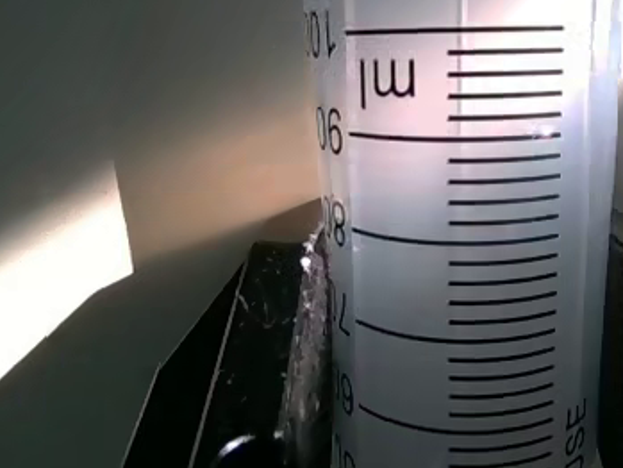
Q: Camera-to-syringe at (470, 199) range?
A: Its depth is about 0.068 meters.
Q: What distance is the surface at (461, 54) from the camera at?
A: About 0.065 meters from the camera.
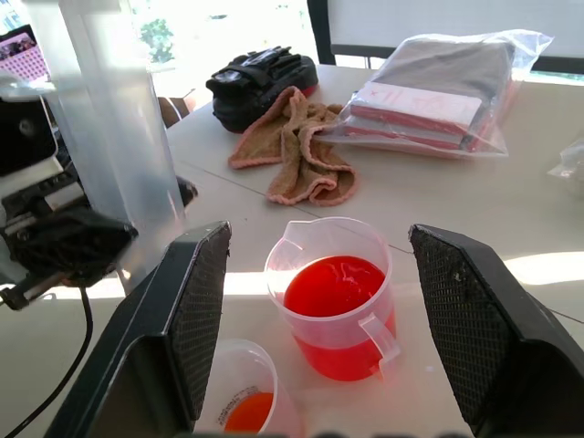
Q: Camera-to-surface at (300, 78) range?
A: Its depth is about 0.675 meters.
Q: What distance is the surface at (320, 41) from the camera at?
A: About 1.096 meters from the camera.
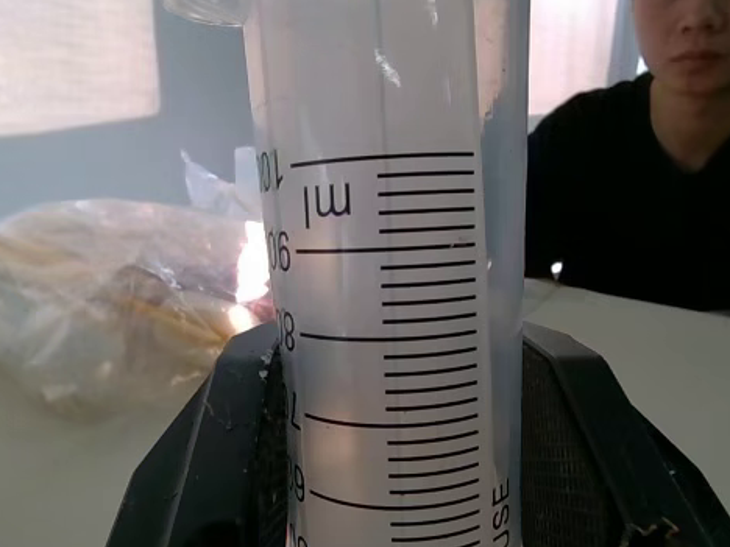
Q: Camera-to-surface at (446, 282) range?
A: Its depth is about 0.074 meters.
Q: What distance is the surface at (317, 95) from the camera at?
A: About 0.074 meters from the camera.
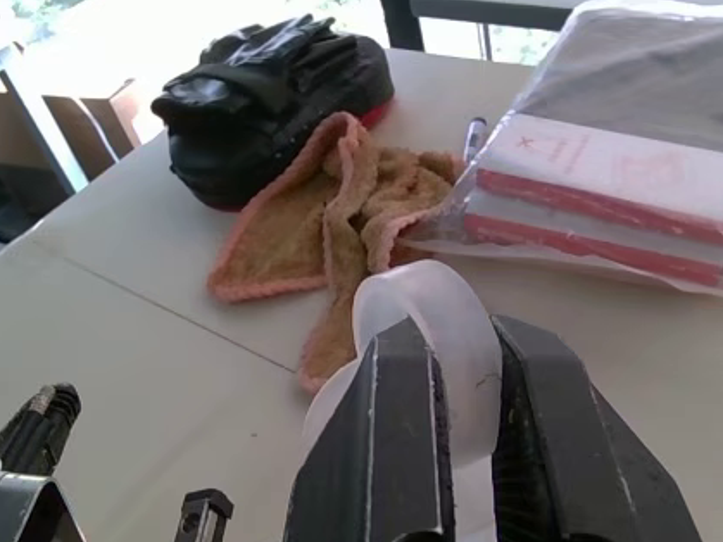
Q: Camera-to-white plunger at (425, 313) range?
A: Its depth is about 0.094 meters.
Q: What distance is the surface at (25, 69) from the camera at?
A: About 1.331 meters from the camera.
